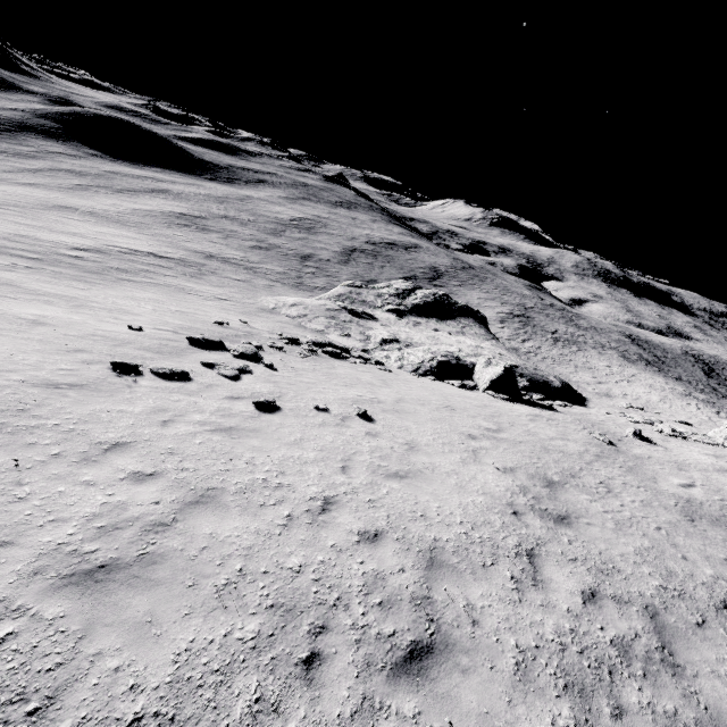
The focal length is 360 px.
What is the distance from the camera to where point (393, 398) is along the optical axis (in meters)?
14.5

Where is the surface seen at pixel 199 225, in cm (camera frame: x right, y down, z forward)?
(-2681, -2254, 5938)

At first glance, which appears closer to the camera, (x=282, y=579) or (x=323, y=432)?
(x=282, y=579)

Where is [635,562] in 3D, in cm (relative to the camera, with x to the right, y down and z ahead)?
(585, 429, 782)

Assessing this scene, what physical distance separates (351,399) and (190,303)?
1538 centimetres

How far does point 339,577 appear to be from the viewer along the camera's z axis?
18.0 feet

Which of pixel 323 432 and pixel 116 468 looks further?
pixel 323 432

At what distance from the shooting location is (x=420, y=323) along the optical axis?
127 ft

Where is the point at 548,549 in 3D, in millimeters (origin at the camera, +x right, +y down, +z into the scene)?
(3793, 3816, 7469)

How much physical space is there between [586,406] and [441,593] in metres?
28.1

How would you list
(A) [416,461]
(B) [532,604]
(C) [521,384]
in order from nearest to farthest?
(B) [532,604] < (A) [416,461] < (C) [521,384]

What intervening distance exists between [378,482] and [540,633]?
378 centimetres

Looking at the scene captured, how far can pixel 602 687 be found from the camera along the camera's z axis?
16.6 feet

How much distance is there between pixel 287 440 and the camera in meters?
8.84

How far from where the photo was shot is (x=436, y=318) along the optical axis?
4166cm

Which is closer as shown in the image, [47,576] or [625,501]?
[47,576]

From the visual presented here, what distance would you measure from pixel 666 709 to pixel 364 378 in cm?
1307

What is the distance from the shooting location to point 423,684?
14.6ft

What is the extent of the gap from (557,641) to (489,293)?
75510 millimetres

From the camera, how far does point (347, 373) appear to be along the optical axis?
16984 mm

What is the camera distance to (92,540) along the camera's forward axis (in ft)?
16.1

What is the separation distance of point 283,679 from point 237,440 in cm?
494

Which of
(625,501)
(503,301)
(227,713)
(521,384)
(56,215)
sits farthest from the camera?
(503,301)
